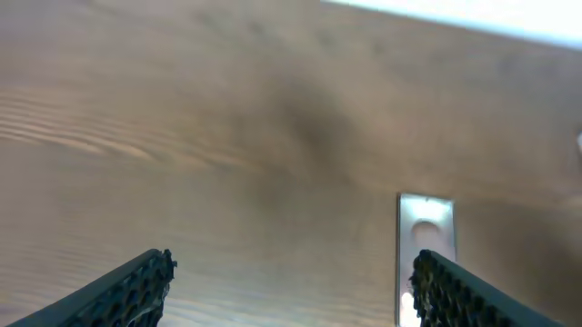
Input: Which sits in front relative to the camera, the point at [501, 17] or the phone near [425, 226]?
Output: The phone near [425, 226].
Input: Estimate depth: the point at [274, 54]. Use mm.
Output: 475 mm.
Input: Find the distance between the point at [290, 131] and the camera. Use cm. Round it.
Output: 43 cm.
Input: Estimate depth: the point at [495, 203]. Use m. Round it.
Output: 0.43 m.
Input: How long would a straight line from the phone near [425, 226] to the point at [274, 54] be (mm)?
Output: 344 mm.
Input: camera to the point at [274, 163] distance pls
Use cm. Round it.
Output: 40 cm.
